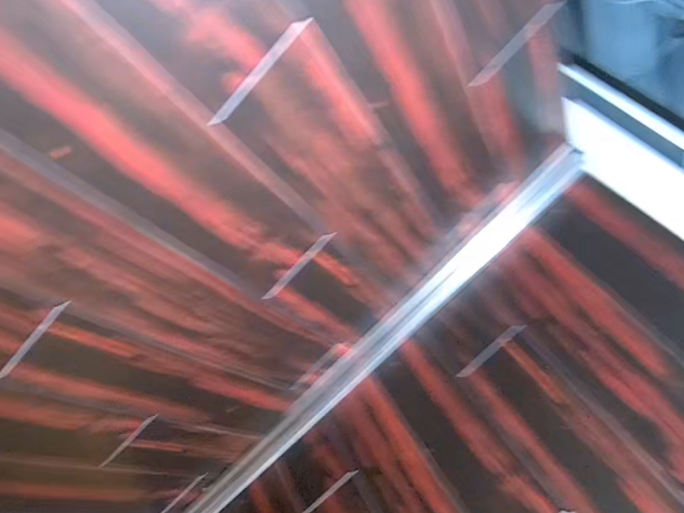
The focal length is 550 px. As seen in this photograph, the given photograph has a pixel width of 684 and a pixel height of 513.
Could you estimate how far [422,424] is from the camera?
33.28 inches

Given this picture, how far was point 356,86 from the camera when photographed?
1.893 ft

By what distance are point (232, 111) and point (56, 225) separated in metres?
0.182

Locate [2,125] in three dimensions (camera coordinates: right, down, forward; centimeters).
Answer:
(-25.1, -8.9, 39.8)

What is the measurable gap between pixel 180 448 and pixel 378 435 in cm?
31.7

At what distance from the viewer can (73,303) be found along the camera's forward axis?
530 millimetres

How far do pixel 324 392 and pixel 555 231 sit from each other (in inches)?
16.79

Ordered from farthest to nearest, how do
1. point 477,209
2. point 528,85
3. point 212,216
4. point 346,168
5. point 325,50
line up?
point 477,209 → point 528,85 → point 346,168 → point 212,216 → point 325,50

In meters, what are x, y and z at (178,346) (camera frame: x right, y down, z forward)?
(-0.204, 0.107, 0.662)

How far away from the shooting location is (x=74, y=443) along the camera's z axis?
66.2 cm

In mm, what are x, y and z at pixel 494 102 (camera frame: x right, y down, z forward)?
(180, -168, 723)

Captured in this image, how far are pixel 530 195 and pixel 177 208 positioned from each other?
57.0 centimetres

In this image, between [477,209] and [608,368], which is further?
[477,209]

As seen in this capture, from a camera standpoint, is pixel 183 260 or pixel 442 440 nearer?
pixel 183 260

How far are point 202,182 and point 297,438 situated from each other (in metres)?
0.540

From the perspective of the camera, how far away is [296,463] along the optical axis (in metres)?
0.912

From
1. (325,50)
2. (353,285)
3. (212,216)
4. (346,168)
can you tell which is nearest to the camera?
(325,50)

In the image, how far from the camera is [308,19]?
0.500m

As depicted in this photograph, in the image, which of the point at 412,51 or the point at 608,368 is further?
the point at 608,368

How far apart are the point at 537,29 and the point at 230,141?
0.377m

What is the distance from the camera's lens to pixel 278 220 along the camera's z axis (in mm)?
628

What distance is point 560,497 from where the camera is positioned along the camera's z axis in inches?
28.60

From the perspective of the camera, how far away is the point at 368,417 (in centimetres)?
88.7
